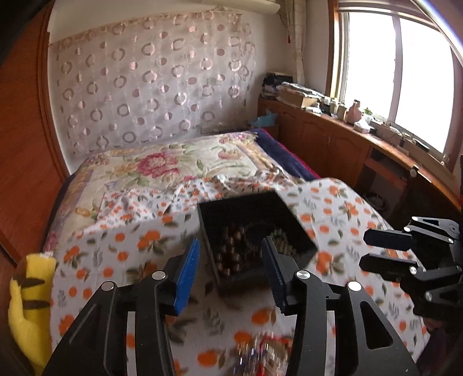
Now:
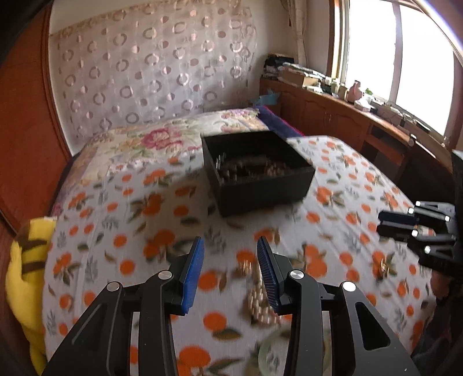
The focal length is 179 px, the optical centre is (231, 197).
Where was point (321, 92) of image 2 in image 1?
[320, 113]
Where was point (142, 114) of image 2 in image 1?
[139, 133]
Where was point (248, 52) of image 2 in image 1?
[247, 71]
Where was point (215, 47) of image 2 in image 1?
[213, 66]
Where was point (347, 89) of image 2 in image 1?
[347, 109]
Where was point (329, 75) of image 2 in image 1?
[328, 95]
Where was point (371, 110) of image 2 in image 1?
[370, 131]
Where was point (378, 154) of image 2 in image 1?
[377, 176]
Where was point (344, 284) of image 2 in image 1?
on the gripper
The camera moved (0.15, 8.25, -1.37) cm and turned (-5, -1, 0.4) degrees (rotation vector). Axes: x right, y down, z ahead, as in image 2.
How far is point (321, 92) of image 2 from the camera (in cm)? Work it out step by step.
Same point in image 1: (320, 113)
Lens distortion: too large to triangulate
Depth ≈ 130.1 cm
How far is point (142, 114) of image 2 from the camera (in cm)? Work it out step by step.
Same point in image 1: (139, 133)
Lens distortion: too large to triangulate
Depth ≈ 166.3 cm
